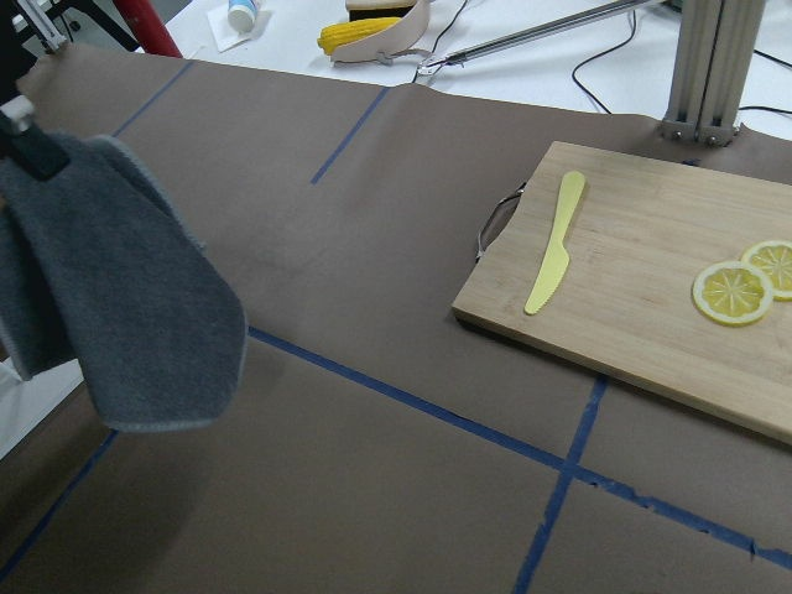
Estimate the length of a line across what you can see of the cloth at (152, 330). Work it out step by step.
Physical size ≈ 18.7 cm
Endpoints: (59, 172), (207, 423)
Size in the image = sqrt((207 - 59)^2 + (423 - 172)^2) = 291 px
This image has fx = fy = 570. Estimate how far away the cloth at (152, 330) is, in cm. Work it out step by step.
Distance from the camera = focal length * physical size / size in the image = 570 * 18.7 / 291 = 36.6 cm
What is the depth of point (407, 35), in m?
1.010
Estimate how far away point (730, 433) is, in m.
0.424
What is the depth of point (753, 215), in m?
0.509
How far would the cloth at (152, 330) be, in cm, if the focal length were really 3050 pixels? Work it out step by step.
Distance from the camera = focal length * physical size / size in the image = 3050 * 18.7 / 291 = 196.0 cm
